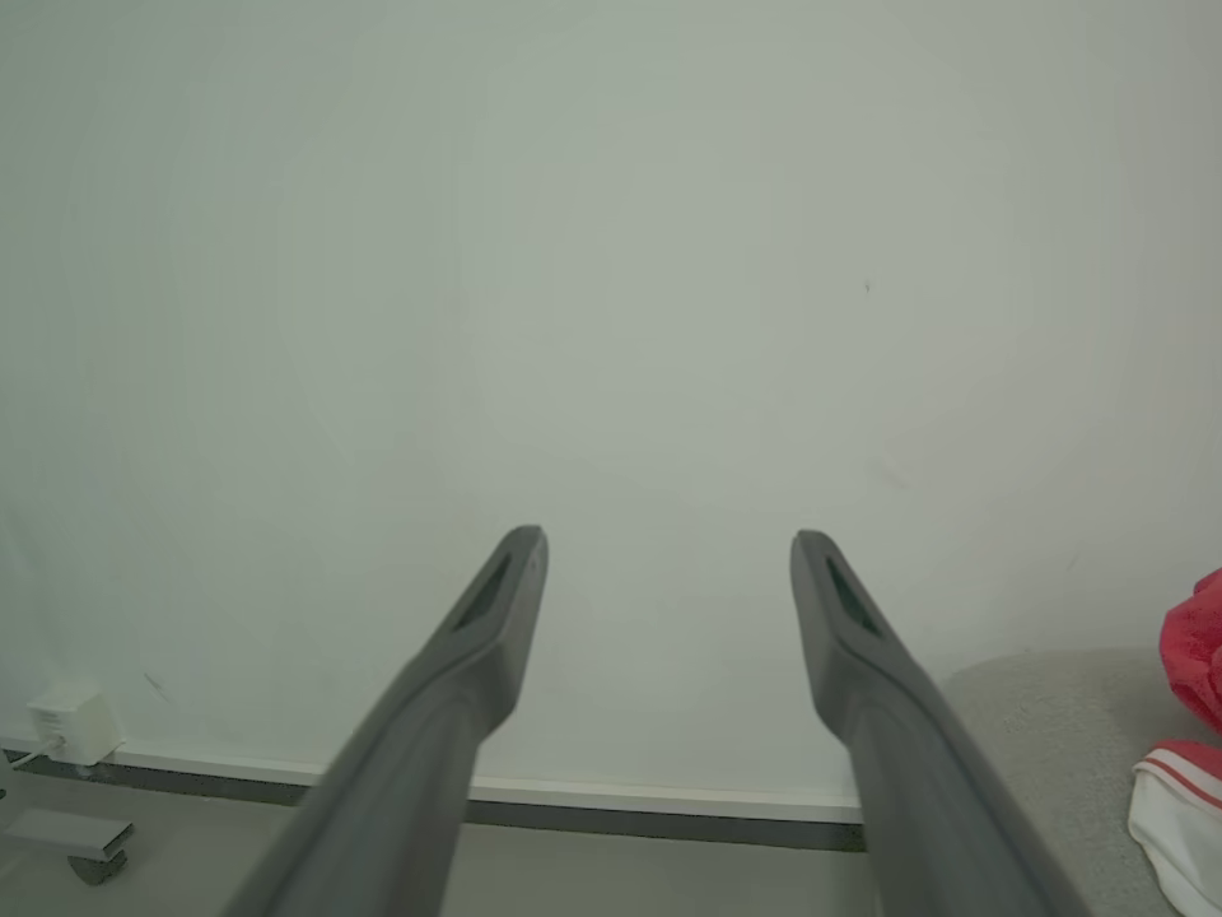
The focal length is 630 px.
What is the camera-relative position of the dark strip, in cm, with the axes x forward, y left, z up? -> [68.2, -14.7, -36.8]
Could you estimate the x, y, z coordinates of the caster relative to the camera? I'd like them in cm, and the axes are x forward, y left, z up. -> [69.5, 68.1, -43.3]
